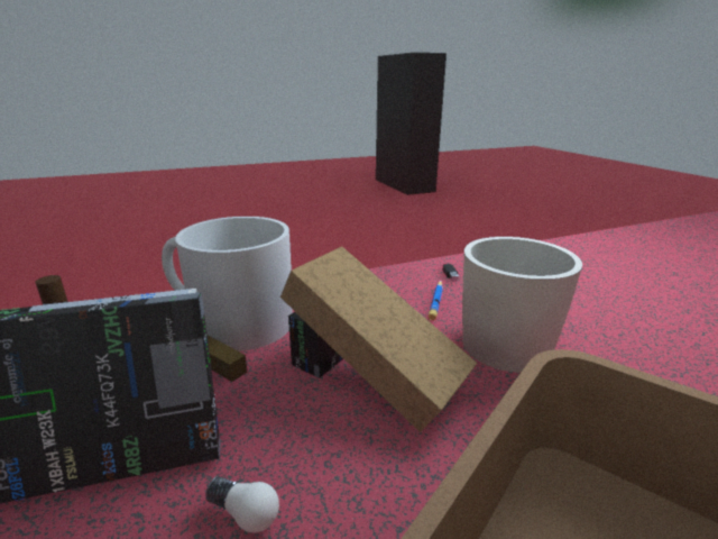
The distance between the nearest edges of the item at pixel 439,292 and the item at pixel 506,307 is 32 millimeters.
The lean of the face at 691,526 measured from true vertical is 90°.
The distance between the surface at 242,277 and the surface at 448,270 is 266 millimeters.
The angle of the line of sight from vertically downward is 66°.
